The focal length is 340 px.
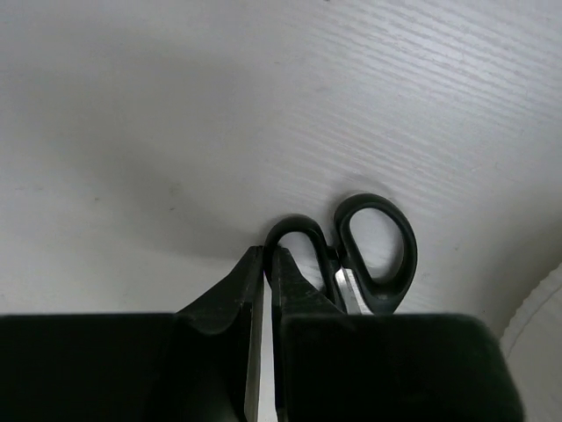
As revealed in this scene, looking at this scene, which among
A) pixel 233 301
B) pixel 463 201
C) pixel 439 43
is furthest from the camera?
pixel 463 201

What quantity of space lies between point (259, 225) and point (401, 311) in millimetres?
79

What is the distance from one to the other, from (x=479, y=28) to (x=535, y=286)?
11.6cm

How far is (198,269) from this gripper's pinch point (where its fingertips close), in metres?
0.033

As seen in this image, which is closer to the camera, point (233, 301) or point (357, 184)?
point (233, 301)

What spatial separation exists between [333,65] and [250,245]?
0.257ft

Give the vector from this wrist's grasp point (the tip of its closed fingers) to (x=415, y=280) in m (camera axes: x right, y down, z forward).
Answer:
(0.066, 0.013, 0.006)

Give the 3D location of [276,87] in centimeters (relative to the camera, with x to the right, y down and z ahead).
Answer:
(-0.3, -4.7, 12.5)

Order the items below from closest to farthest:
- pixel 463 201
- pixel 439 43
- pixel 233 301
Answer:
pixel 233 301, pixel 439 43, pixel 463 201

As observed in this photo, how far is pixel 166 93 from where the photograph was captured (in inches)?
4.94

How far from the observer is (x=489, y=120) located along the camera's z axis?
0.130 metres

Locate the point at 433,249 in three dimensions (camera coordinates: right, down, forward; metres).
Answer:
(0.066, 0.015, 0.150)

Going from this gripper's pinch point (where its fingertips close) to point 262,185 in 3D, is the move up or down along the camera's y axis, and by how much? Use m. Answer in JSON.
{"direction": "up", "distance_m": 0.029}

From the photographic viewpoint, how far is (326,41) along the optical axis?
120 mm

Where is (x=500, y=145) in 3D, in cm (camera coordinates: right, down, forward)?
(8.5, -2.8, 13.3)

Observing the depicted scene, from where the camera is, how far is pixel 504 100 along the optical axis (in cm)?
12.7

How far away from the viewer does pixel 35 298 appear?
158mm

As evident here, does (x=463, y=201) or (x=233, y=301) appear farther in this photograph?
(x=463, y=201)

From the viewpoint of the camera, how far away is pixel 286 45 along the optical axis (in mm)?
120

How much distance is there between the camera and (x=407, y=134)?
13.2 centimetres

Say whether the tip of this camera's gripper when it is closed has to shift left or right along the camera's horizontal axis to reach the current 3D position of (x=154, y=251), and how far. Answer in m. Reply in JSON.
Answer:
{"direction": "left", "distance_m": 0.050}

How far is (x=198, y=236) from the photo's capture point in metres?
0.147

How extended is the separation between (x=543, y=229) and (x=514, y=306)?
4.0 cm

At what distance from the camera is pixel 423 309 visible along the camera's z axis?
0.530ft

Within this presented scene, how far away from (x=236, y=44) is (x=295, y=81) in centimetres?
2.4
